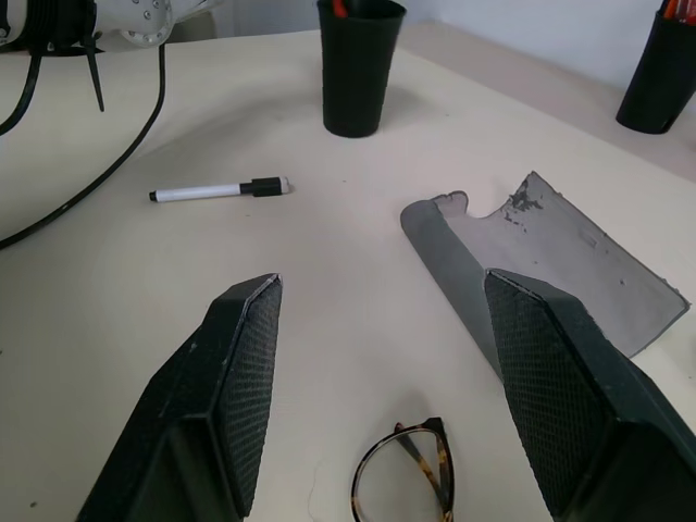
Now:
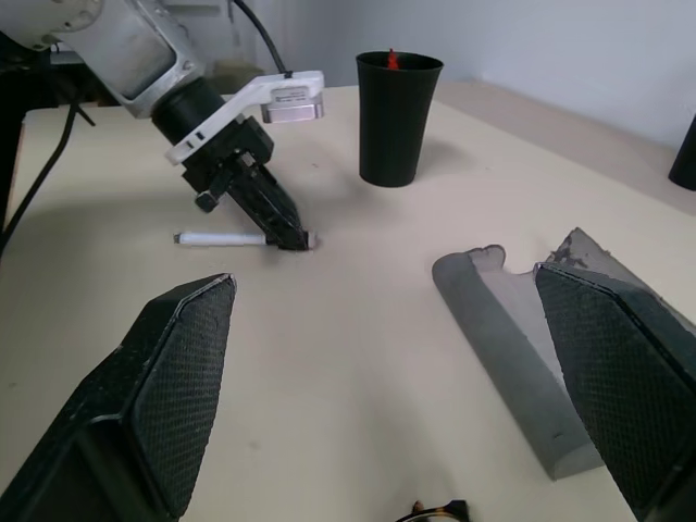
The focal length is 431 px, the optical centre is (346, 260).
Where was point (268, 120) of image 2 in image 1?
moved
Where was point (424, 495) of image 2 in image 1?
[404, 417]
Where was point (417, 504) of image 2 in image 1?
[398, 424]
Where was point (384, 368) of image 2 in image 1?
[362, 310]
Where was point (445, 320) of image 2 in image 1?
[415, 263]
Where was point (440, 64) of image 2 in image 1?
[403, 10]
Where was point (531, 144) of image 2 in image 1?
[490, 89]
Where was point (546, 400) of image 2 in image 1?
hidden
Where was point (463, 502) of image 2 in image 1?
[439, 419]
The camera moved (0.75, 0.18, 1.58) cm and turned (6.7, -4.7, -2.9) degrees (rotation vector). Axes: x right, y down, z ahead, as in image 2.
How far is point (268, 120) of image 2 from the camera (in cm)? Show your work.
Same point in image 1: it moved, so can't triangulate
Estimated depth: about 27.8 cm
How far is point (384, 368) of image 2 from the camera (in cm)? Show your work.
Same point in image 1: (362, 310)
Lens distortion: small
With the camera's turn undone = (362, 310) rotated by (-6.7, 4.7, 2.9) degrees = (394, 364)
Disparity in x = 394 - 384 = 10 px
Pixels from centre = 394 - 346 = 48 px
Depth = (focal length * move right - pixels from centre * move ahead) / disparity = (431 * 0.75 - 48 * 1.58) / 10 = (323.25 - 75.84) / 10 = 247.41 / 10 = 24.7 cm
